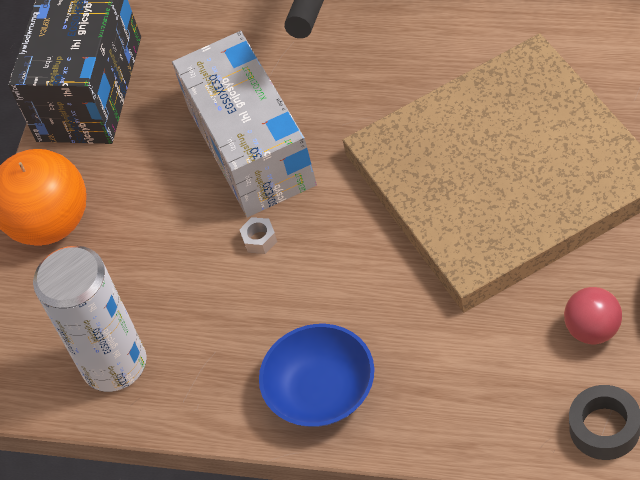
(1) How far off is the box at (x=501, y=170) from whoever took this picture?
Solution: 1.28 meters
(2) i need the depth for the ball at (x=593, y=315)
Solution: 1.18 meters
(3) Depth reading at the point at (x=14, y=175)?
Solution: 1.29 meters
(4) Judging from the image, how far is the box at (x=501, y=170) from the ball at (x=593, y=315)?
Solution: 0.16 meters
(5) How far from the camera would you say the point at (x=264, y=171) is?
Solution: 1.29 meters
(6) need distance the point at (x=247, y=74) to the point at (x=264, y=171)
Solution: 0.09 meters
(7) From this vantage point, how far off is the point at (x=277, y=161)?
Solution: 1.29 meters
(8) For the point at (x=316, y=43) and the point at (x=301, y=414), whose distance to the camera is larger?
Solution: the point at (x=316, y=43)
